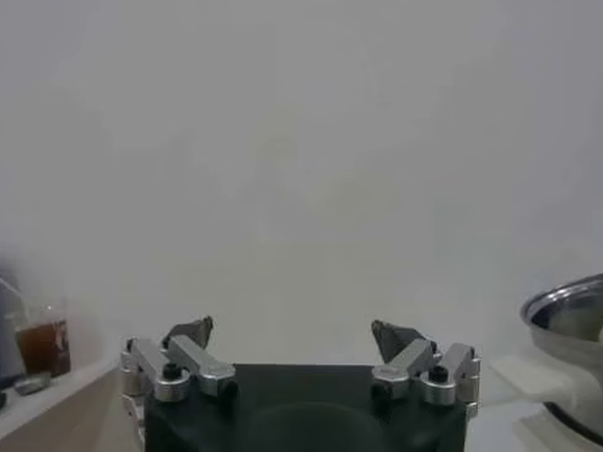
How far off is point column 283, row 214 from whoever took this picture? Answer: ~0.689 meters.
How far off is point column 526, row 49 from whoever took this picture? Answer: ~0.654 meters.
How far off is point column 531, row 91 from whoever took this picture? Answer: ~0.659 meters.
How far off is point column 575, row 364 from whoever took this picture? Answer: ~0.295 meters.
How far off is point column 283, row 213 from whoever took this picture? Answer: ~0.689 meters.
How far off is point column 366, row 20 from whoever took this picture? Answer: ~0.658 meters.
